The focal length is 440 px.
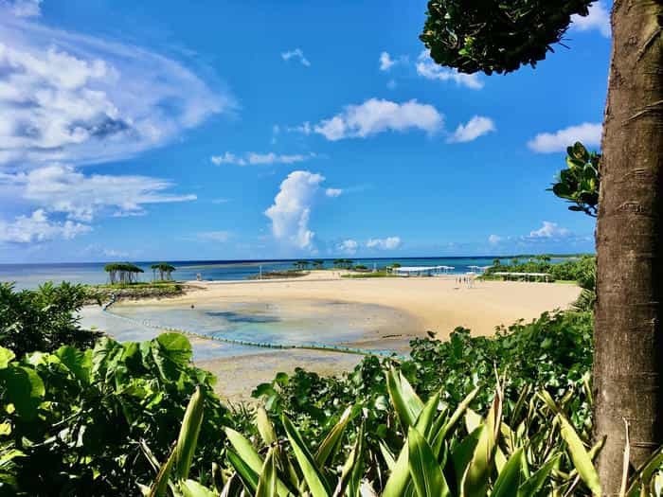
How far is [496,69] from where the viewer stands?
305 cm

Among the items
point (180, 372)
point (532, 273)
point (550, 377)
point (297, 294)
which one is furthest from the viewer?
point (532, 273)

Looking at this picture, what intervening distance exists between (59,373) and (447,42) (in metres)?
3.03

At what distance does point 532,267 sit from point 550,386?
133 feet

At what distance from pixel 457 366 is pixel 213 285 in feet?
117

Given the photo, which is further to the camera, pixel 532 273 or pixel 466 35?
pixel 532 273

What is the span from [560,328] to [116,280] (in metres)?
43.5

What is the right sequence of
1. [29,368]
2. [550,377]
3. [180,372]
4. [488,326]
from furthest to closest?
[488,326]
[550,377]
[180,372]
[29,368]

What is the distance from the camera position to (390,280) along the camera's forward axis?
37.9m

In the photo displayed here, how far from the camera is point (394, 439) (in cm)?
146

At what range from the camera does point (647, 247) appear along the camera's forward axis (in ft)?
4.10

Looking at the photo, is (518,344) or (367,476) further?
(518,344)

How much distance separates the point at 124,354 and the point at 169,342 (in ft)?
0.49

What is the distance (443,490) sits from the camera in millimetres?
767

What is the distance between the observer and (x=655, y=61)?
4.15 feet

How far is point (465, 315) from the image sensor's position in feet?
47.7

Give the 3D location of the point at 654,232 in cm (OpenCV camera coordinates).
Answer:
(93, -5, 125)

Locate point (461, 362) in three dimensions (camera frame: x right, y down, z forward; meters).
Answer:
(0.81, 0.71, 2.71)

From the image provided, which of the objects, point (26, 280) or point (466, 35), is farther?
point (26, 280)

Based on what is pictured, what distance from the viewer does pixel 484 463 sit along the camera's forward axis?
2.67ft

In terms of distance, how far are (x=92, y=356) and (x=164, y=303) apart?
22.5 metres

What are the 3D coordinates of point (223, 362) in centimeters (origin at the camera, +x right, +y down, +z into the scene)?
(-206, 218, 835)

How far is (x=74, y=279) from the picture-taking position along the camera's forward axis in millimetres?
57906
